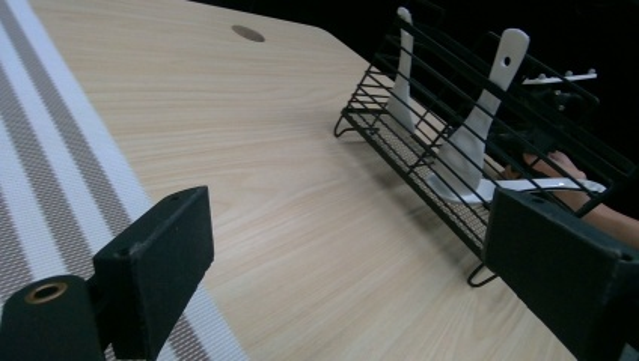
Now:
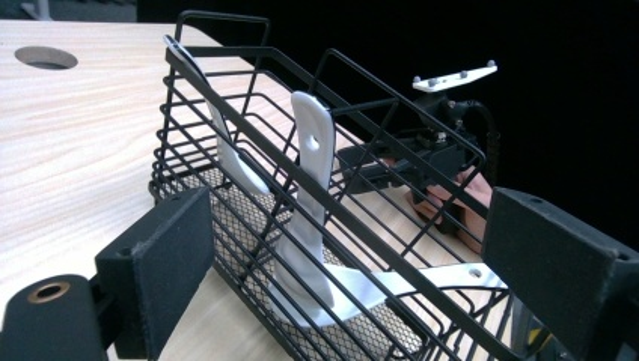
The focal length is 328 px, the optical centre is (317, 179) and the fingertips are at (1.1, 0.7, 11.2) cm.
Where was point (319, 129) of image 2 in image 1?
[516, 51]
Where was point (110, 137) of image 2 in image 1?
[297, 87]
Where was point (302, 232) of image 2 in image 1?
[475, 125]
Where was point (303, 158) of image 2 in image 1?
[493, 72]
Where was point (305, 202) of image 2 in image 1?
[485, 103]
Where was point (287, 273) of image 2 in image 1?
[446, 168]
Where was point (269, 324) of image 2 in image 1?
[429, 197]
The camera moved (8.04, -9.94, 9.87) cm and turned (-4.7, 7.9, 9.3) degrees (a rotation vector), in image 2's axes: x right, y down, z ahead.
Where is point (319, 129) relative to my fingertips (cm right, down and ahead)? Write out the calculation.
Same point in image 1: (516, 51)
Lens distortion: small
Corrected for the turn = (516, 51) rotated by (4.7, -7.9, -9.3) degrees = (441, 2)
Shift in y = 2 - 129 = -127 px
Pixels from centre = 2 - 179 = -177 px
Depth = (focal length · move down - pixels from centre · move ahead) / shift = (328 · (-9.94) - (-177) · 9.87) / (-127) = (-3260.32 - (-1746.99)) / (-127) = -1513.33 / (-127) = 11.9 cm
Right of the camera = (x - centre x) · depth / focal length = (319 - 317) · 11.9 / 328 = 0.1 cm
Down from the camera = (y - centre y) · depth / focal length = (129 - 179) · 11.9 / 328 = -1.8 cm
From the fingertips = (right, down, depth) - fingertips = (0.1, -1.8, 11.9) - (1.1, 0.7, 11.2) = (-1.0, -2.5, 0.7) cm
Between the fingers? no
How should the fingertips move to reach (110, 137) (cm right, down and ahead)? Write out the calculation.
Same point in image 1: (297, 87)
Lens distortion: small
Corrected for the turn = (297, 87) rotated by (4.7, -7.9, -9.3) degrees = (232, 63)
Shift in x = 232 - 110 = 122 px
Pixels from centre = 232 - 317 = -85 px
Depth = (focal length · move right - pixels from centre · move ahead) / shift = (328 · 8.04 - (-85) · 9.87) / 122 = (2637.12 - (-838.95)) / 122 = 3476.07 / 122 = 28.5 cm
Right of the camera ≈ -18.2 cm
Down from the camera ≈ -3.7 cm
From the fingertips = (right, down, depth) - fingertips = (-18.2, -3.7, 28.5) - (1.1, 0.7, 11.2) = (-19.3, -4.4, 17.3) cm
Between the fingers? no
